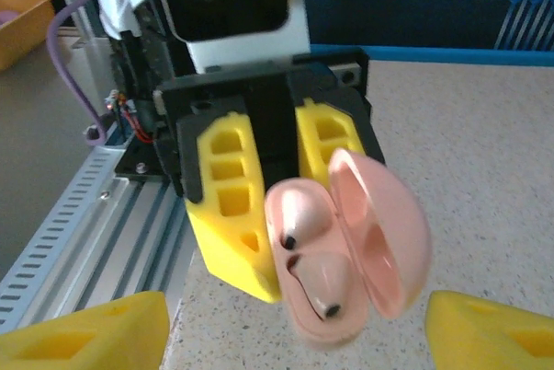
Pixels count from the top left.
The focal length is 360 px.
the charging case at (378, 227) left or right of hand = right
lateral and vertical fingertip move to the pale earbud at (322, 272) = right: 0.007 metres, then up: 0.012 metres
forward reach from fingertips to the charging case = 0.006 metres
Camera frame vertical offset sign from the tool axis for the charging case = up
